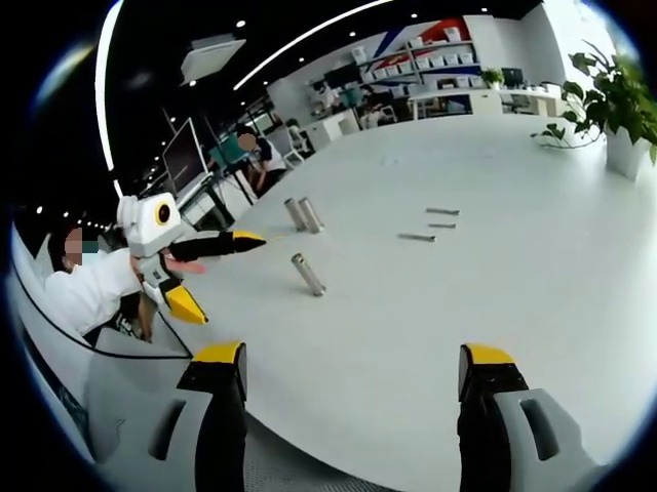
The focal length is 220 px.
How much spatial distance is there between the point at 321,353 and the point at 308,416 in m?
0.069

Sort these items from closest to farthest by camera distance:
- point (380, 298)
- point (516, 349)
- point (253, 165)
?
point (516, 349) < point (380, 298) < point (253, 165)

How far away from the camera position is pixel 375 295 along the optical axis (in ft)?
0.780

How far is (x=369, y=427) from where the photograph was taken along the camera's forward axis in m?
0.133

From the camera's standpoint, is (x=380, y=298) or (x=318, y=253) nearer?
(x=380, y=298)

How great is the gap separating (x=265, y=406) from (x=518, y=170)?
55.1 cm

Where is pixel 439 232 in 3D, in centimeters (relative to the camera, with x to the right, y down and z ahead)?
(13.2, -2.5, 27.2)

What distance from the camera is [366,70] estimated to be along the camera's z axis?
387.0cm

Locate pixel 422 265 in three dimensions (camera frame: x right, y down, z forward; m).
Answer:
(0.095, 0.017, 0.243)

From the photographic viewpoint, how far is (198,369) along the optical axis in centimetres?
9.9

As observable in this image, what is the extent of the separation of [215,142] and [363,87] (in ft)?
12.872

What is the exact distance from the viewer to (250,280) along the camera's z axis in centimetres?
35.7

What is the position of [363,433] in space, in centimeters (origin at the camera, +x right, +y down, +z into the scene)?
(1.8, 14.7, 13.0)

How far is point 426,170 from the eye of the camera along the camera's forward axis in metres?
0.425

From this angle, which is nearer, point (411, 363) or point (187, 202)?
point (411, 363)

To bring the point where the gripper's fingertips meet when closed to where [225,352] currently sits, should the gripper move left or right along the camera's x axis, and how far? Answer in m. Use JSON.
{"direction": "left", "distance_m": 0.081}

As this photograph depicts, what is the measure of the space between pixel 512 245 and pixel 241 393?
302 mm

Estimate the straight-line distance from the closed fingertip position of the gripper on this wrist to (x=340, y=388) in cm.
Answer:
7.7

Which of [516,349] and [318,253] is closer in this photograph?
[516,349]

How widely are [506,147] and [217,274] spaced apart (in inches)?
30.20

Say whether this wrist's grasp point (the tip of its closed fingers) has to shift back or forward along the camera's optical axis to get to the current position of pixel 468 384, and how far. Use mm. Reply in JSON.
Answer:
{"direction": "back", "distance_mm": 25}

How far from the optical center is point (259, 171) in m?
2.226

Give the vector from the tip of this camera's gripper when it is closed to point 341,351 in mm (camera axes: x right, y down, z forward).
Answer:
(-4, 37, 75)

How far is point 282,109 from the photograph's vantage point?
4815 mm

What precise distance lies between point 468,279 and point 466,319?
0.049 metres

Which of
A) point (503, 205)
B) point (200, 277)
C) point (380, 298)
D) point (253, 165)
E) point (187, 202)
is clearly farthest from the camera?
point (253, 165)

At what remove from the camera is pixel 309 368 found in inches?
7.75
